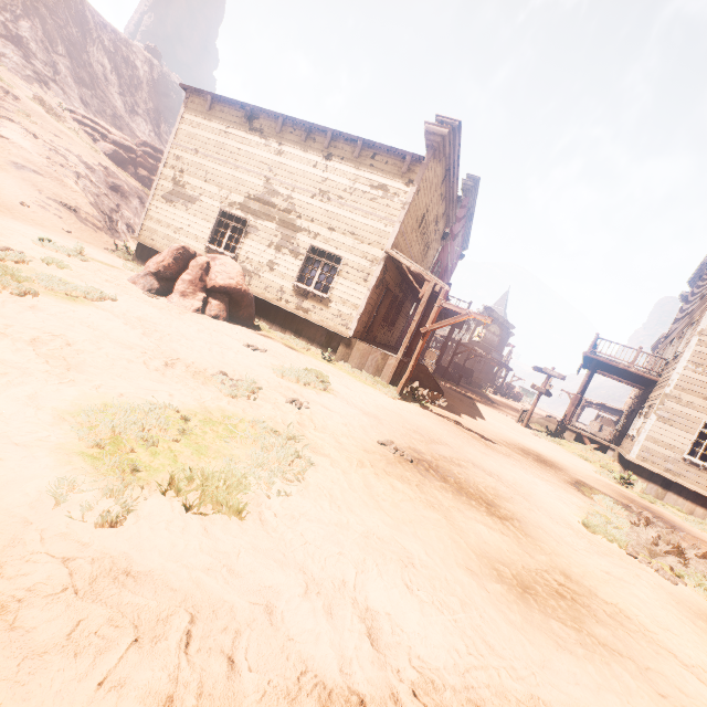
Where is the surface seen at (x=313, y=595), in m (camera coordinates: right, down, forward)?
(-0.24, 1.43, 2.09)

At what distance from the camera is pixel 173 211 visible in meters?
13.9

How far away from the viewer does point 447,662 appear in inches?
80.1

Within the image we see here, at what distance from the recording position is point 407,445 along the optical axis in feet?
19.9

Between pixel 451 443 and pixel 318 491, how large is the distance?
16.6 ft

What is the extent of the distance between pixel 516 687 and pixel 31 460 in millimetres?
3244

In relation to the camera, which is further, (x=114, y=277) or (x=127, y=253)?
(x=127, y=253)

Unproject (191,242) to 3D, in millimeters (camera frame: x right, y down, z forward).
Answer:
(-6273, -4304, 13703)

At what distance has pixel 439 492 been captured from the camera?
4.67m

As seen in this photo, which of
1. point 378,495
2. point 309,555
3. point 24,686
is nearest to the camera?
point 24,686

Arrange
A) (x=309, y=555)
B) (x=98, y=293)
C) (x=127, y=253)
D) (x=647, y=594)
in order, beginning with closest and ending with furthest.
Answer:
(x=309, y=555) < (x=647, y=594) < (x=98, y=293) < (x=127, y=253)

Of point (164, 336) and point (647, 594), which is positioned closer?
point (647, 594)

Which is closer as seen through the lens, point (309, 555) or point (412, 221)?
point (309, 555)

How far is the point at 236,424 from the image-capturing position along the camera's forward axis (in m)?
4.00

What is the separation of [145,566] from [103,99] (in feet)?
199

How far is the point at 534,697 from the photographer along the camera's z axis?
6.66ft

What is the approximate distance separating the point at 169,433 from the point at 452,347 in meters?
40.6

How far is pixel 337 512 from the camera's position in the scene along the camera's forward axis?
10.3 feet

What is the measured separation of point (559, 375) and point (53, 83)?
4997 centimetres

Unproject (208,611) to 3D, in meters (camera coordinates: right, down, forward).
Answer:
(-0.71, 1.25, 1.72)

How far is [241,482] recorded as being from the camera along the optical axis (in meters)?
2.94

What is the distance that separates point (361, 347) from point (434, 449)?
572cm

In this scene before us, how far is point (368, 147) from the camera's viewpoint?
39.0 feet
